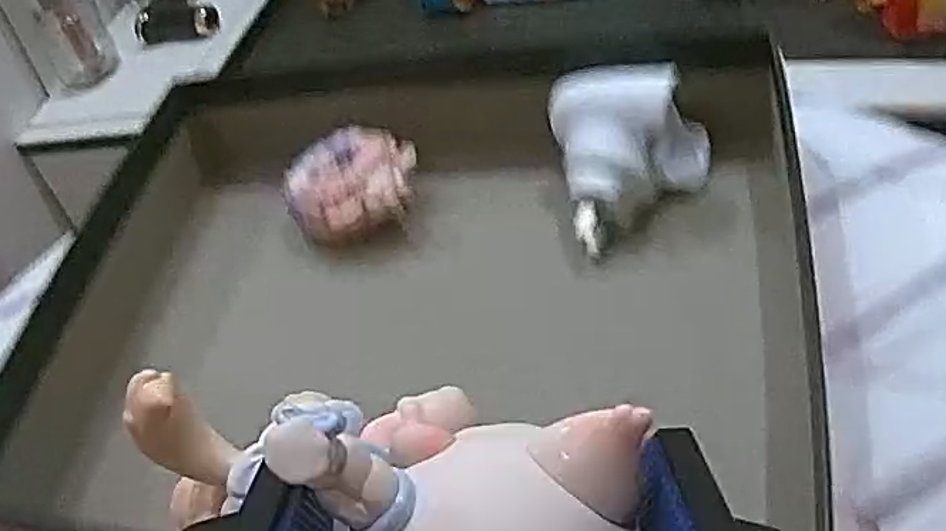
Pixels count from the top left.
The pink toy at pixel 351,185 is approximately 2 inches in width.
The white plug adapter at pixel 619,145 has a depth from the camera of 13 inches.
The real-world distance between the pink toy at pixel 351,185 and the white plug adapter at pixel 619,145 is approximately 4 inches.
